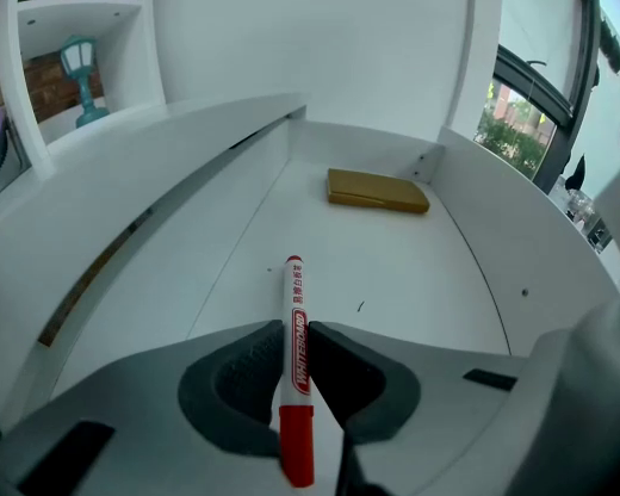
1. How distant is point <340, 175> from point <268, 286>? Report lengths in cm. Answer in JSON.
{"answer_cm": 19.3}
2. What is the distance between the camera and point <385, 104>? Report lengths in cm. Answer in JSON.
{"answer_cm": 37.0}
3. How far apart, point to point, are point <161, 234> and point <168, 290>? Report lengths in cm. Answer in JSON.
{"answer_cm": 3.5}
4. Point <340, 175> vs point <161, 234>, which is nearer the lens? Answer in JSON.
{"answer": "point <161, 234>"}
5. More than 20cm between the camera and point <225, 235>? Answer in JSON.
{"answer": false}
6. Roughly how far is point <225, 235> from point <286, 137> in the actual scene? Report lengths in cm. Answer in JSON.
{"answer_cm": 22.2}
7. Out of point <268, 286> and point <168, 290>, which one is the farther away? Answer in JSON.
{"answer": "point <268, 286>"}
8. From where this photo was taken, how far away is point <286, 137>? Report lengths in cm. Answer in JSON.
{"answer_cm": 27.3}
